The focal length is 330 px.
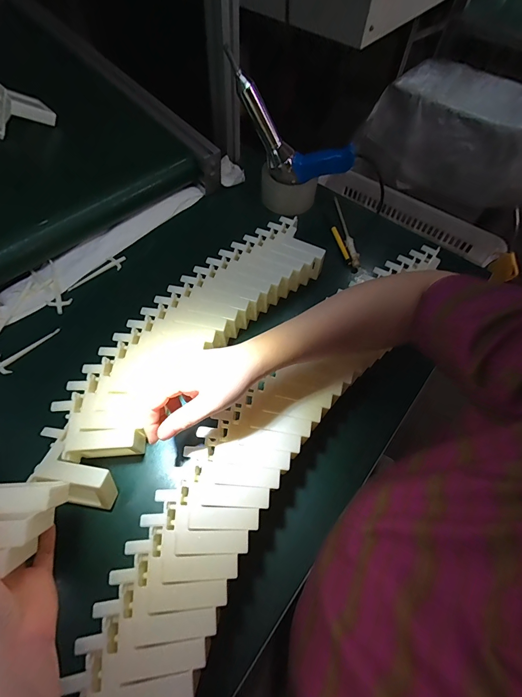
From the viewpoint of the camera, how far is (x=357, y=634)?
23.6 cm

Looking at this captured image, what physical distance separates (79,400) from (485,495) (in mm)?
413

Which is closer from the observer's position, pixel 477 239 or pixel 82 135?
pixel 82 135

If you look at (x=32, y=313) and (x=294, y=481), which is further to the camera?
(x=32, y=313)

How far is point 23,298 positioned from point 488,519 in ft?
2.110

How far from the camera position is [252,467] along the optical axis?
1.217 feet

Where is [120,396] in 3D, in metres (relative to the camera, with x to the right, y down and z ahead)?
(-0.172, 0.059, 0.408)

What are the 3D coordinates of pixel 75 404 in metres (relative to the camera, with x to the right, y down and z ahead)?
(-0.222, 0.067, 0.399)

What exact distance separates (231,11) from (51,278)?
0.529 m

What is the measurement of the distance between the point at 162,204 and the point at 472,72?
1.753m

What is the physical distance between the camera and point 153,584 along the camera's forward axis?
12.38 inches

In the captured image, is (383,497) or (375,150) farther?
(375,150)

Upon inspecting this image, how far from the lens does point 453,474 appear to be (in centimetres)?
25.8

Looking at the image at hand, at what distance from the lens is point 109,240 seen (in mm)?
592

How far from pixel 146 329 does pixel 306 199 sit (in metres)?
0.418

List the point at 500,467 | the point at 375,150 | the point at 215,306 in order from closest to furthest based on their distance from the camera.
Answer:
1. the point at 500,467
2. the point at 215,306
3. the point at 375,150

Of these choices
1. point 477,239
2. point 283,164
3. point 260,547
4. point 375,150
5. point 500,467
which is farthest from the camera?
point 375,150

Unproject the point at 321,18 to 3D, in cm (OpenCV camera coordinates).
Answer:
(18.8, -101.7, 102.5)

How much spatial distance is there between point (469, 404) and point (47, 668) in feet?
1.319

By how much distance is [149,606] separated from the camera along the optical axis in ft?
1.005

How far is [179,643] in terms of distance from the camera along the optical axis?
29.4 centimetres

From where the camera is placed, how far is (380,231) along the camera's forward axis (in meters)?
0.708

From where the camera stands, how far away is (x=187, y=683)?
0.921ft
